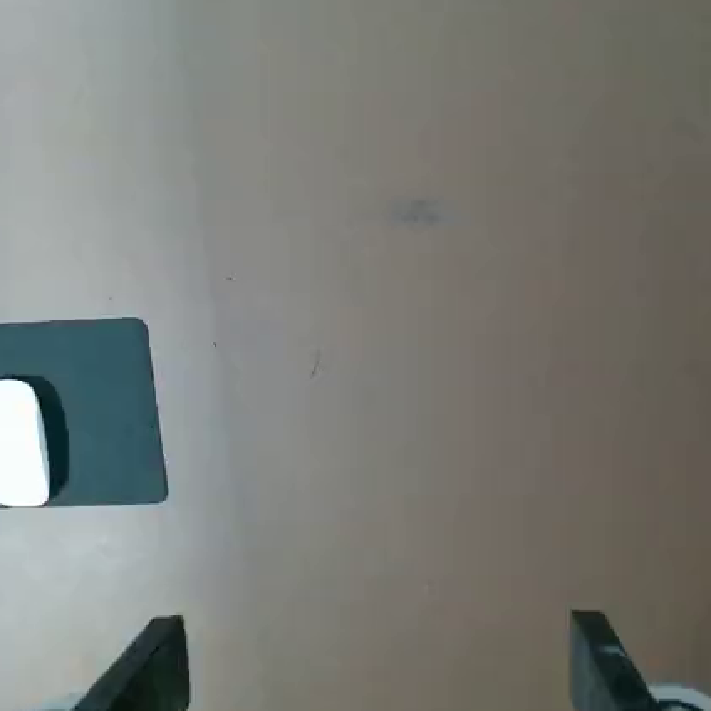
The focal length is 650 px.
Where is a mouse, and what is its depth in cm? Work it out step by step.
Position in the image: (9, 446)
Endpoints: (0, 380), (16, 506)
Apparent span = √((16 − 0)² + (506 − 380)²) = 127 px
Real span ≈ 11.0 cm
Distance from the camera = focal length × real span / apparent span = 650 × 11.0 / 127 = 56.3 cm
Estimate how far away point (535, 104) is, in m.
0.504
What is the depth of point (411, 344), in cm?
54.0
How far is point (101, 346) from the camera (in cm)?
54.5
